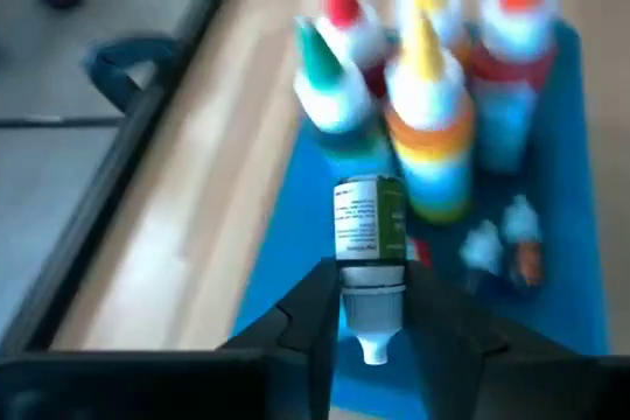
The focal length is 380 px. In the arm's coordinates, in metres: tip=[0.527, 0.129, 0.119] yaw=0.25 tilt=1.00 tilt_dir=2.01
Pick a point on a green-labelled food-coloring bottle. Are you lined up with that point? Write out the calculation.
Green-labelled food-coloring bottle: at (370, 222)
Going straight down, the gripper lands at: (377, 279)
Gap right in the image ≈ 0.004 m
Gap up in the image ≈ 0.006 m
Image right, in the arm's axes = (cos(yaw), sin(yaw)) = (cos(0.25), sin(0.25)) = (0.969, 0.247)
Image up, in the arm's axes = (-sin(yaw), cos(yaw)) = (-0.247, 0.969)
Move = gap right × image right + gap up × image up = 0.004 × (0.969, 0.247) + 0.006 × (-0.247, 0.969) = (0.002, 0.007) m
Target = tip + move = (0.527, 0.129) + (0.002, 0.007) = (0.529, 0.136) m
Distance to move = √(0.002² + 0.007²) = 0.007 m
Lined up (within 0.02 m)? 0.007 < 0.02, so yes
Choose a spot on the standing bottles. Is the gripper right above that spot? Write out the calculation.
Standing bottles: at (434, 128)
Going straight down, the gripper lands at: (377, 279)
Gap right in the image ≈ 0.025 m
Gap up in the image ≈ 0.065 m
Image right, in the arm's axes = (cos(yaw), sin(yaw)) = (cos(0.25), sin(0.25)) = (0.969, 0.247)
Image up, in the arm's axes = (-sin(yaw), cos(yaw)) = (-0.247, 0.969)
Move = gap right × image right + gap up × image up = 0.025 × (0.969, 0.247) + 0.065 × (-0.247, 0.969) = (0.008, 0.069) m
Target = tip + move = (0.527, 0.129) + (0.008, 0.069) = (0.535, 0.198) m
Distance to move = √(0.008² + 0.069²) = 0.069 m
Lined up (within 0.02 m)? 0.069 ≥ 0.02, so no
